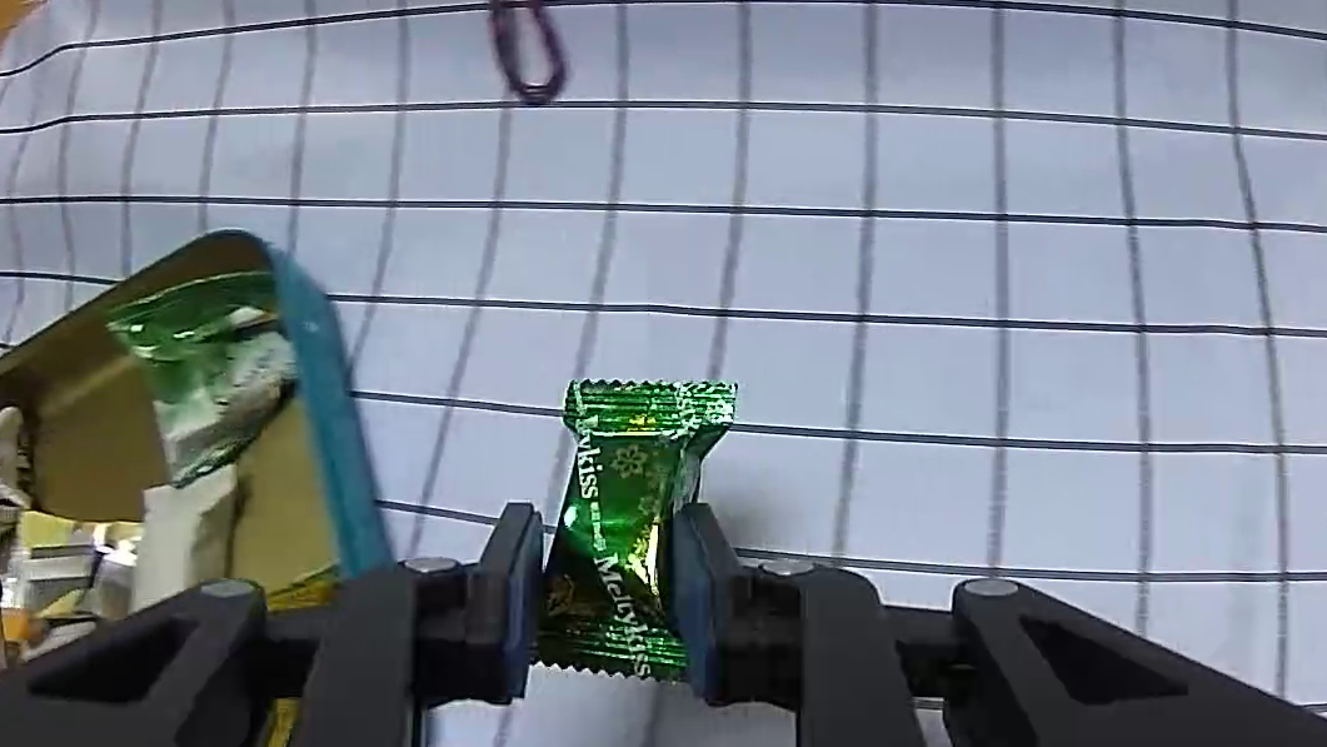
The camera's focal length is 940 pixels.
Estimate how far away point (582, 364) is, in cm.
28.3
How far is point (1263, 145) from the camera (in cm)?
24.4
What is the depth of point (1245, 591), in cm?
19.2
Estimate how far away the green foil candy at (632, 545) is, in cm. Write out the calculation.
True span ≈ 4.4 cm
Edge pixels: (618, 672), (652, 382)
Apparent span = sqrt((652 - 618)^2 + (672 - 382)^2) = 292 px
Distance from the camera = focal length * true span / apparent span = 940 * 4.4 / 292 = 14.2 cm
